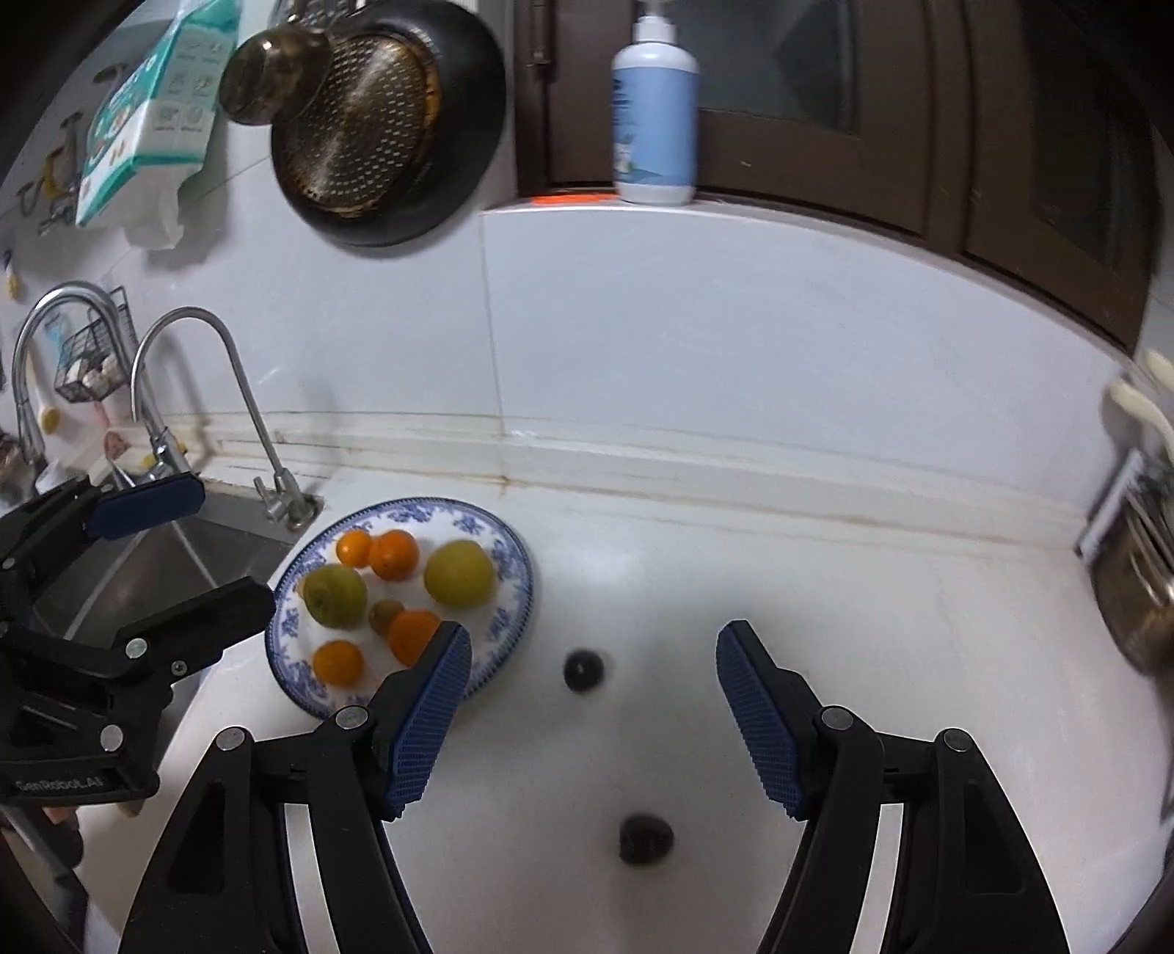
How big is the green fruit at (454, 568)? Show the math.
True span ≈ 4.6 cm
Edge pixels: (440, 547), (478, 604)
Span in pixels = √((478 - 440)² + (604 - 547)²) = 69 px
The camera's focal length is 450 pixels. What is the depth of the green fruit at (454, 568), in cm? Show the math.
Distance = focal length × true span / span in pixels = 450 × 4.6 / 69 = 30.0 cm
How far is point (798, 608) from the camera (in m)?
0.308
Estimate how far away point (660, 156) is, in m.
0.239
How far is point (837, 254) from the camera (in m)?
0.248
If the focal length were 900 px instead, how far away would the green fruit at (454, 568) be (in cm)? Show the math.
Distance = focal length × true span / span in pixels = 900 × 4.6 / 69 = 60.0 cm
